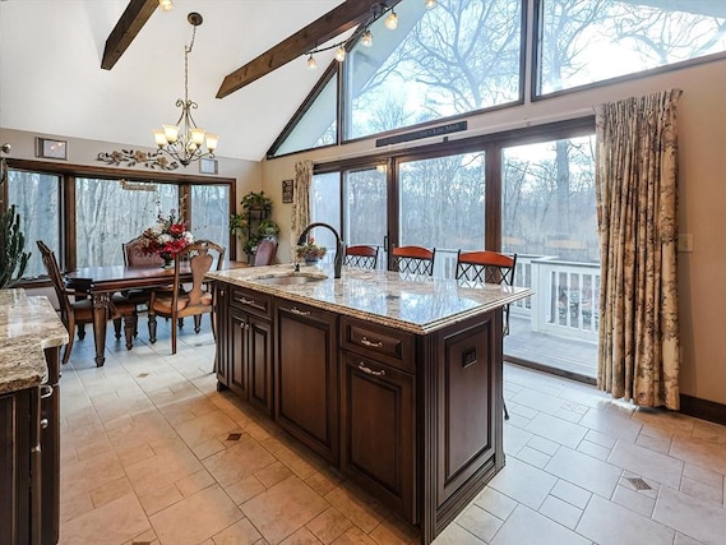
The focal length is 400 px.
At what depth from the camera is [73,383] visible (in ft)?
11.1

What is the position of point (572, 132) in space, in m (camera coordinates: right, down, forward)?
(1.77, -1.18, 3.32)

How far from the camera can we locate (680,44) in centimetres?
277

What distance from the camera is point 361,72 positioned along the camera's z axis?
5.37m

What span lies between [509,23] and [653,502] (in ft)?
12.8

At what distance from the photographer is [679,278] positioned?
2756 millimetres

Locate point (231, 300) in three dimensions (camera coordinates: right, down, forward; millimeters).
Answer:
(-923, 198, 2834)

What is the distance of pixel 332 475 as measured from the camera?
2.12 meters

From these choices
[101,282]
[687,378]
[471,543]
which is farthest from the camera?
[101,282]

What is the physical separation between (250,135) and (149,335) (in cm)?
357

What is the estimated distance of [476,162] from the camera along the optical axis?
13.2 ft

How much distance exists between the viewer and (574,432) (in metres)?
2.53

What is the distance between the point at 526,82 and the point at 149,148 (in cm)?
516

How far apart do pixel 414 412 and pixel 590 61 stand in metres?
3.25

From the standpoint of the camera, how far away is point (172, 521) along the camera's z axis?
1.81 metres

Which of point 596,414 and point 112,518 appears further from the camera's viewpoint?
point 596,414

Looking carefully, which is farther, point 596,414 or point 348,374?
point 596,414

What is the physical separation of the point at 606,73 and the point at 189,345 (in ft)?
15.3

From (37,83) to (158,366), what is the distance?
11.5 feet

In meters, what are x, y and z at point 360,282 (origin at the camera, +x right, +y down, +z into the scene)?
(-0.01, 0.07, 2.55)

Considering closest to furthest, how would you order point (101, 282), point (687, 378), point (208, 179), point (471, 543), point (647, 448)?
point (471, 543), point (647, 448), point (687, 378), point (101, 282), point (208, 179)

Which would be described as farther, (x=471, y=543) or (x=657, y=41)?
(x=657, y=41)

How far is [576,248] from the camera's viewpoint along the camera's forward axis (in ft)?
11.3
